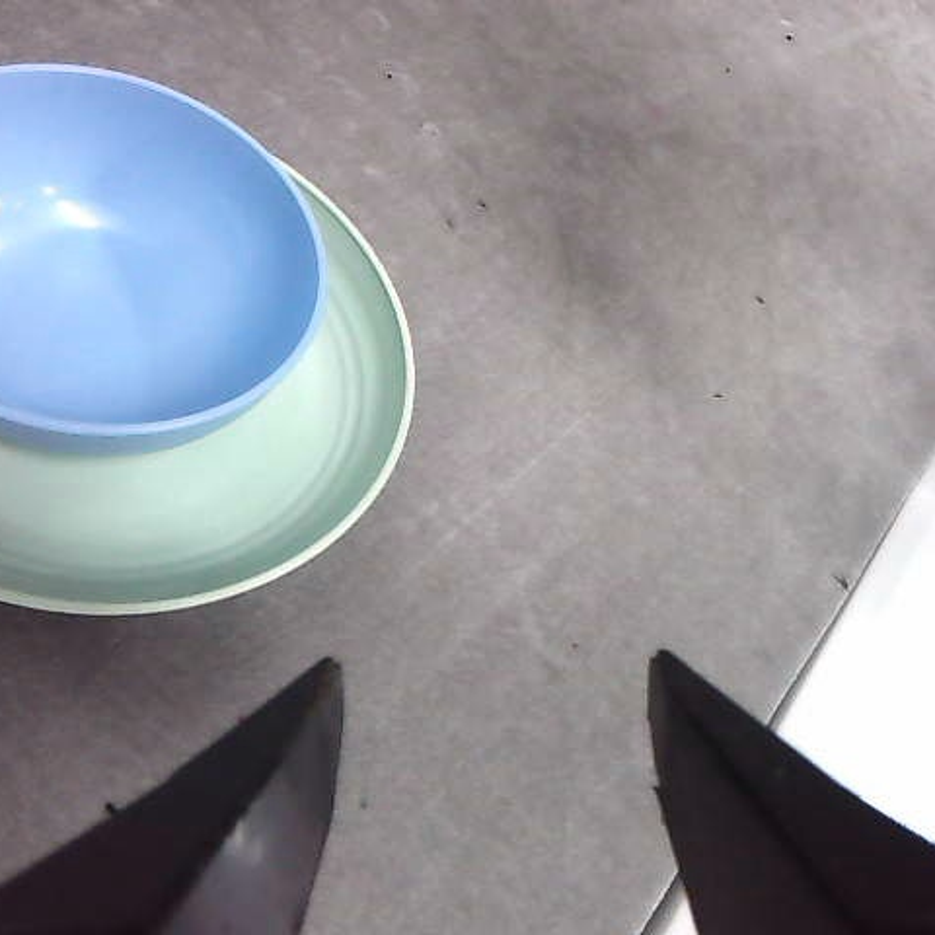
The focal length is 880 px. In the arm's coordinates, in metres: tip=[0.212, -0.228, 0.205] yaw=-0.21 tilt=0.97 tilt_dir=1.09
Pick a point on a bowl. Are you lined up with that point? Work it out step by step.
Bowl: at (78, 242)
Going straight down, the gripper lands at: (285, 871)
Gap right in the picture ≈ -0.099 m
Gap up in the picture ≈ 0.184 m
Picture right, in the arm's axes = (cos(yaw), sin(yaw)) = (cos(-0.21), sin(-0.21)) = (0.978, -0.208)
Picture up, in the arm's axes = (-sin(yaw), cos(yaw)) = (0.208, 0.978)
Move = gap right × picture right + gap up × picture up = -0.099 × (0.978, -0.208) + 0.184 × (0.208, 0.978) = (-0.059, 0.201) m
New position = tip + move = (0.212, -0.228) + (-0.059, 0.201) = (0.153, -0.027) m
Length of the move = √((-0.059)² + 0.201²) = 0.209 m
Lined up (within 0.02 m)? 0.209 ≥ 0.02, so no
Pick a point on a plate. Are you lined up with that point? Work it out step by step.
Plate: at (195, 515)
Going straight down, the gripper lands at: (285, 871)
Gap right in the picture ≈ -0.046 m
Gap up in the picture ≈ 0.100 m
Picture right, in the arm's axes = (cos(yaw), sin(yaw)) = (cos(-0.21), sin(-0.21)) = (0.978, -0.208)
Picture up, in the arm's axes = (-sin(yaw), cos(yaw)) = (0.208, 0.978)
Move = gap right × picture right + gap up × picture up = -0.046 × (0.978, -0.208) + 0.100 × (0.208, 0.978) = (-0.024, 0.107) m
New position = tip + move = (0.212, -0.228) + (-0.024, 0.107) = (0.188, -0.121) m
Length of the move = √((-0.024)² + 0.107²) = 0.110 m
Lined up (within 0.02 m)? 0.110 ≥ 0.02, so no
